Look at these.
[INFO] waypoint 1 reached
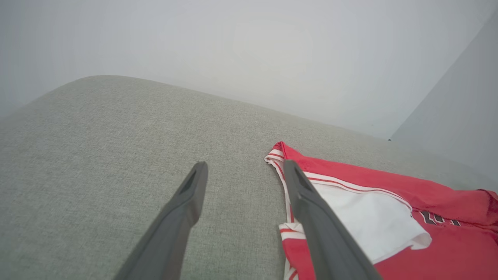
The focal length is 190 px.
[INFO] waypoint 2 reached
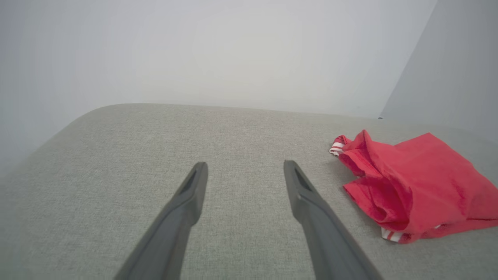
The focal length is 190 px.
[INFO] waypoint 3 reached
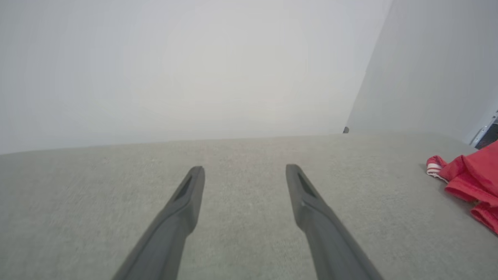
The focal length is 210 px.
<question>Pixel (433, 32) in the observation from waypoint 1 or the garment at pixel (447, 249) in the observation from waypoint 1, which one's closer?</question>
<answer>The garment at pixel (447, 249) in the observation from waypoint 1.</answer>
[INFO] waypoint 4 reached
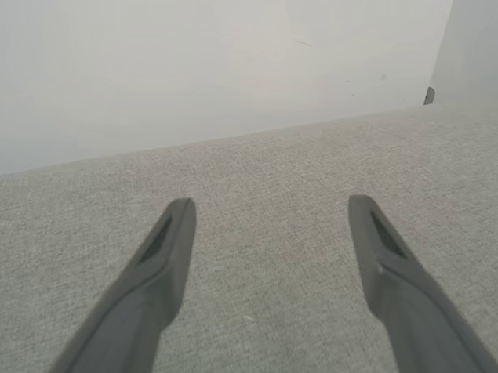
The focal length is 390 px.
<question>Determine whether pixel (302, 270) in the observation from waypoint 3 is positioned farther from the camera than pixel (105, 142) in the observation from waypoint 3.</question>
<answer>No.</answer>
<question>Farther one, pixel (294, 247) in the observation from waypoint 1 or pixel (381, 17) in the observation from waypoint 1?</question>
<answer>Pixel (381, 17) in the observation from waypoint 1.</answer>
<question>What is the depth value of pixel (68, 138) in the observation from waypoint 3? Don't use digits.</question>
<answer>Forty-seven centimetres.</answer>
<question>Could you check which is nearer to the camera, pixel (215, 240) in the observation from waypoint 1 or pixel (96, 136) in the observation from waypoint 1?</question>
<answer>Pixel (215, 240) in the observation from waypoint 1.</answer>
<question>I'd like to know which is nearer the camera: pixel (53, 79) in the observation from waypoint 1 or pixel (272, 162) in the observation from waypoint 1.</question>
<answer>Pixel (272, 162) in the observation from waypoint 1.</answer>
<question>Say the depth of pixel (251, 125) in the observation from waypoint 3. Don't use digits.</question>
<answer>Sixty centimetres.</answer>
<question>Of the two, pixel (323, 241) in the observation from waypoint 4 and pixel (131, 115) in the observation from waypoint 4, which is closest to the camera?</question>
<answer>Pixel (323, 241) in the observation from waypoint 4.</answer>
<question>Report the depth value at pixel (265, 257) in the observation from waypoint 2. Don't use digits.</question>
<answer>Nineteen centimetres.</answer>
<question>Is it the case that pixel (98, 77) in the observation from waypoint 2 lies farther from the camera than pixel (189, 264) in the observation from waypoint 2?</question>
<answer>Yes.</answer>
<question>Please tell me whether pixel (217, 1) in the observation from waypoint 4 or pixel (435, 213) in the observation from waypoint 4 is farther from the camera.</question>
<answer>Pixel (217, 1) in the observation from waypoint 4.</answer>
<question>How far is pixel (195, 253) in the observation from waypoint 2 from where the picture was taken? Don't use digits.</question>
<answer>Eighteen centimetres.</answer>
